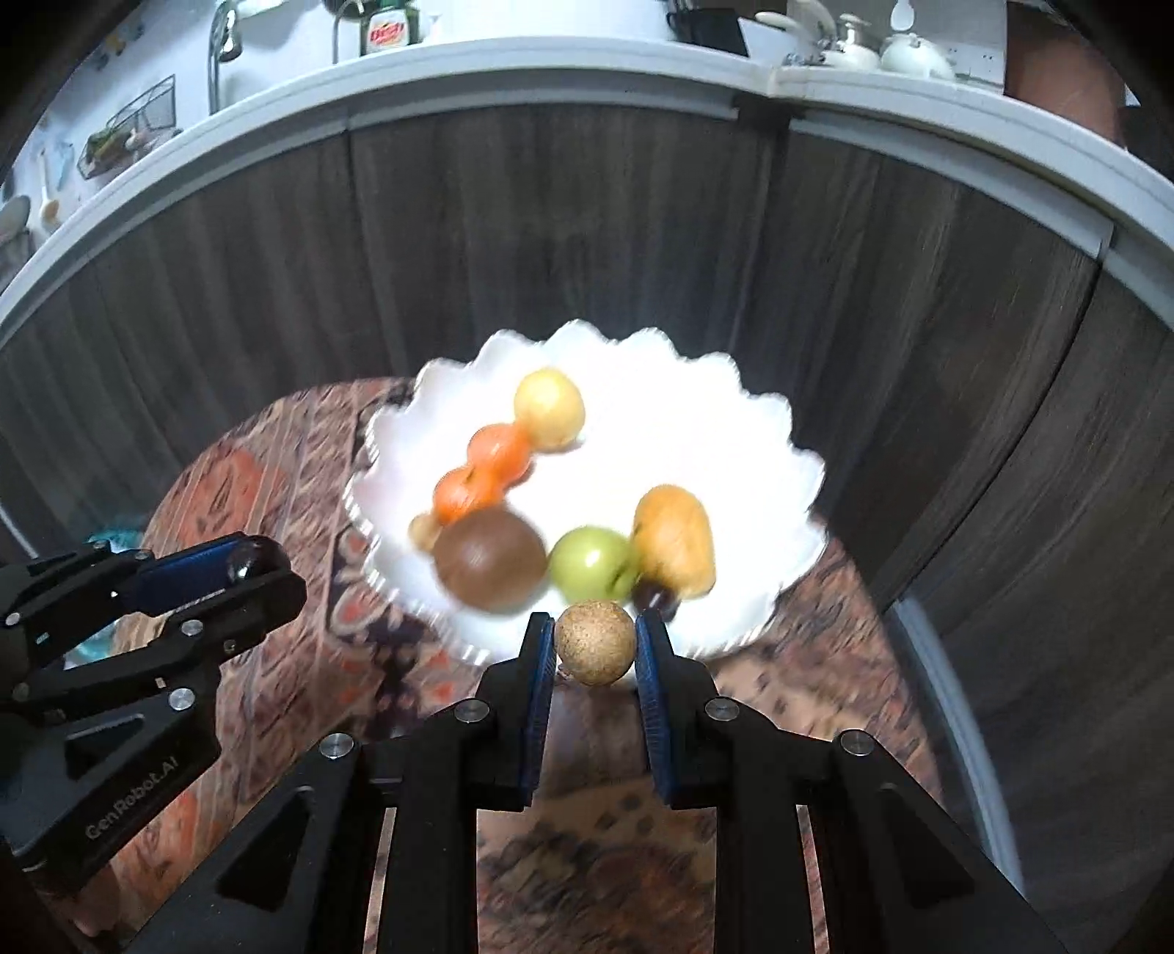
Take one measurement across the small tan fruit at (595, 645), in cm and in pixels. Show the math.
Real span ~ 2.3 cm
Edges: (595, 600), (595, 686)
Apparent span = 686 - 600 = 86 px
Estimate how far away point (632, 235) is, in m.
0.434
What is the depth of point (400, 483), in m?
0.275
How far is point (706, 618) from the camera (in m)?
0.237
